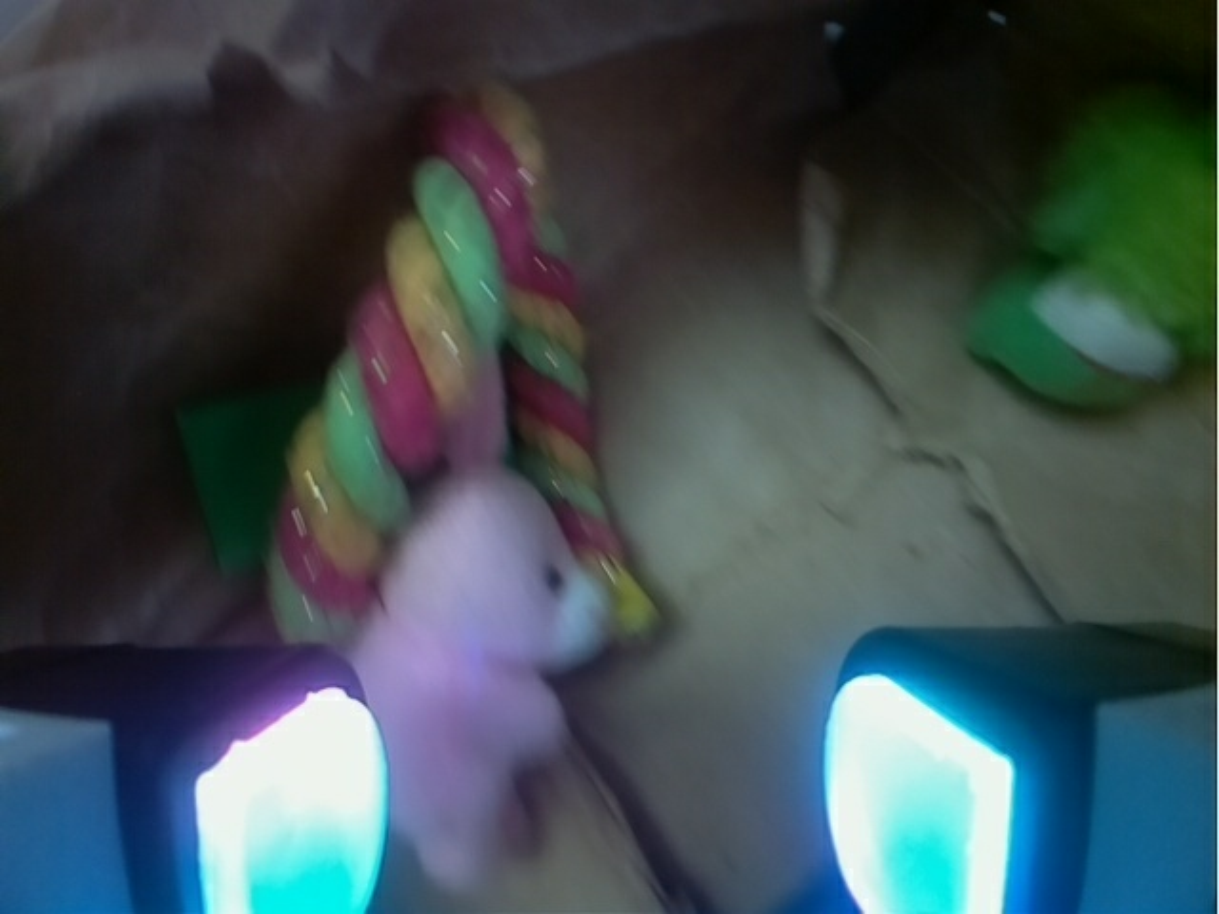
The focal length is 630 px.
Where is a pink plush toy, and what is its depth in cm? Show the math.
Pixel: (492, 604)
Edges: (363, 628), (563, 717)
Size in pixels = sqrt((563 - 363)^2 + (717 - 628)^2) = 219 px
Real size: about 3.7 cm
Distance = focal length * real size / size in pixels = 630 * 3.7 / 219 = 10.6 cm
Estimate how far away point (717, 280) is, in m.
0.149
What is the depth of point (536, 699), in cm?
10.4
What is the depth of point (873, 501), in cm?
13.7
